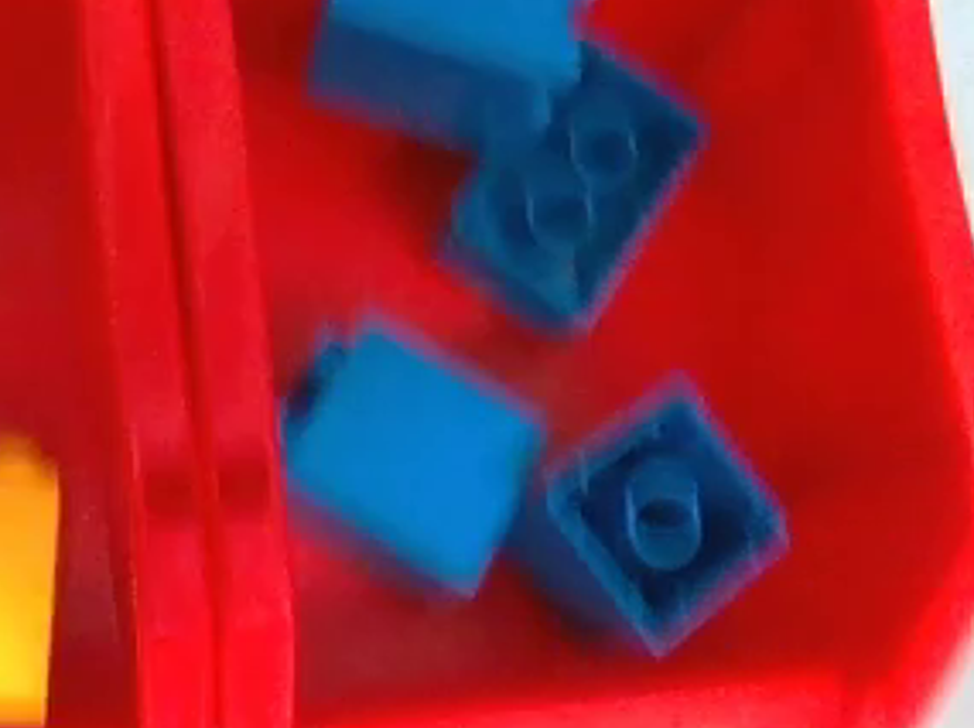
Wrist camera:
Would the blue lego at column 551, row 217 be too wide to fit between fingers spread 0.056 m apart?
No.
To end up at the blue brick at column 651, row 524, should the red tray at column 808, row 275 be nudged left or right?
Left.
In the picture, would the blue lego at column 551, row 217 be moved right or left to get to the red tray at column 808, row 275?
Right.
